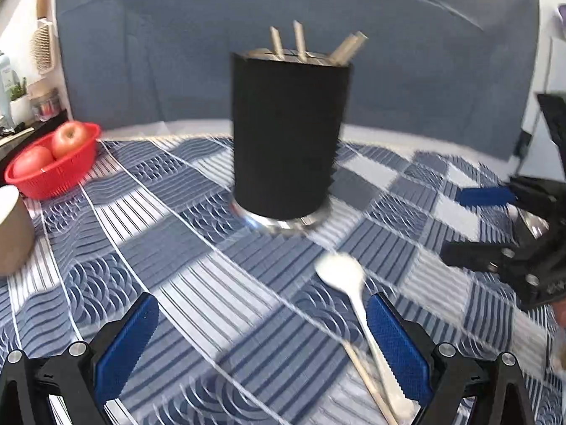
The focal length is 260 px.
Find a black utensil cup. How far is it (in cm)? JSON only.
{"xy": [286, 138], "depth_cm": 19.5}
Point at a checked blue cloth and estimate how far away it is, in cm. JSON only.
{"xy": [186, 285], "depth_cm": 20.4}
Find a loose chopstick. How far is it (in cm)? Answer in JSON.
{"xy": [370, 386], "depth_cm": 14.0}
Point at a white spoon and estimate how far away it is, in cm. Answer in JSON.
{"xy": [350, 289], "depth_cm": 19.4}
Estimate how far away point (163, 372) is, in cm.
14.7
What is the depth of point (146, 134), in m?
0.49
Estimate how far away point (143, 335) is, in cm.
9.1
